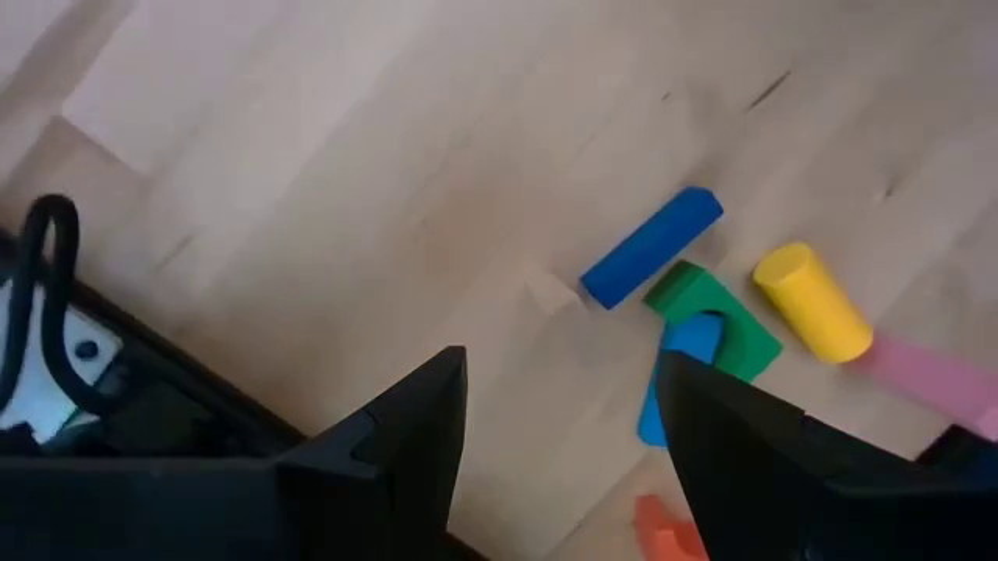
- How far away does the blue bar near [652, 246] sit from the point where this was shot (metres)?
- That's 0.240 m.
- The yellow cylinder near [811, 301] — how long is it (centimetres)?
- around 6.7 cm
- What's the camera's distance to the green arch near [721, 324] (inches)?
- Maybe 9.7 in.
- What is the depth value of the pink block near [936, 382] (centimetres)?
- Depth: 23.2 cm.
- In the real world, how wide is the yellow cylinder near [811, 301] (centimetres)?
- 3.0 cm, roughly.
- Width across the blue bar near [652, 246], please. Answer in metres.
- 0.022 m or so.
